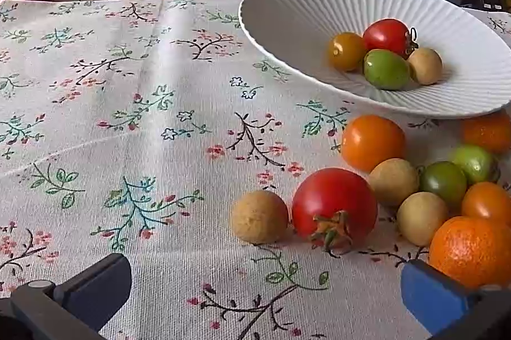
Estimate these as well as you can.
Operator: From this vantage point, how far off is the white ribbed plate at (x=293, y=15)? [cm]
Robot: ~31.6 cm
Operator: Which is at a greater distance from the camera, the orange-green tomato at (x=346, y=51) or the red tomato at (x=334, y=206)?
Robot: the orange-green tomato
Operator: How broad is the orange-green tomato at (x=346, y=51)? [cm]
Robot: ~2.5 cm
